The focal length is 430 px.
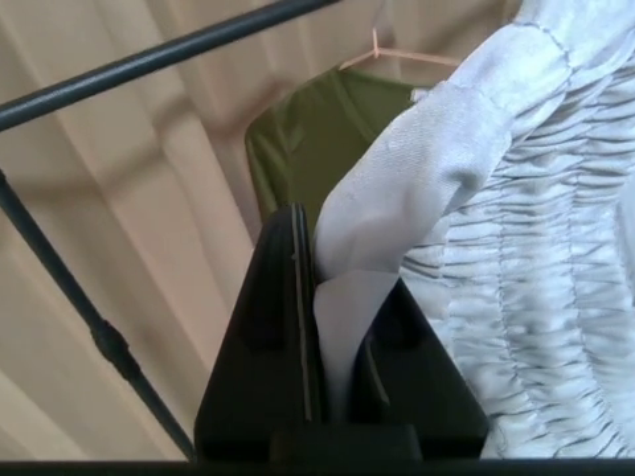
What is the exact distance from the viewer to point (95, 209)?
669 mm

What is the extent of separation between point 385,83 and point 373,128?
2.36 inches

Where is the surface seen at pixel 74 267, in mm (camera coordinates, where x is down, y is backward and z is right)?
(47, -659, -386)

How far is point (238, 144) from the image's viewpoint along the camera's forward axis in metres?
0.693

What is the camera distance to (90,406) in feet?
2.739

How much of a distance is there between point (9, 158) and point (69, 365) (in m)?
0.415

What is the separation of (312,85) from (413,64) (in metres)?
0.128

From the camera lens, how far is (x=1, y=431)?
75.9cm

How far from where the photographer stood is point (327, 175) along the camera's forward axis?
65.6cm

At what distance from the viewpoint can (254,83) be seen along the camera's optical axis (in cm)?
64.5

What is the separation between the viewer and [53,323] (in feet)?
2.358

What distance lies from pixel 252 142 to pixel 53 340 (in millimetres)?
497

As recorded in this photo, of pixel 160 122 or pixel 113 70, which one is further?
pixel 160 122

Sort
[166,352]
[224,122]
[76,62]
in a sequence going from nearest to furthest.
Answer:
[76,62]
[224,122]
[166,352]

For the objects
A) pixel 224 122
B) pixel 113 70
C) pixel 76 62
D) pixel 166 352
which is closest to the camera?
pixel 113 70

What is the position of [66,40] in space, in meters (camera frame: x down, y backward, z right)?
(-0.248, -0.516, -0.313)

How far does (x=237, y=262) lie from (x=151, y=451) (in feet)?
1.984

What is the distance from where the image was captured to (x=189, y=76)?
0.584 m

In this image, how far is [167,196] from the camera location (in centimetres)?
69.5

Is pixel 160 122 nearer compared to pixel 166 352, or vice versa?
pixel 160 122

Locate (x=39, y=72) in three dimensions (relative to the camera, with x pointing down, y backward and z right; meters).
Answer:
(-0.219, -0.540, -0.366)

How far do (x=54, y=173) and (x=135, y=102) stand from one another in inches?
6.35
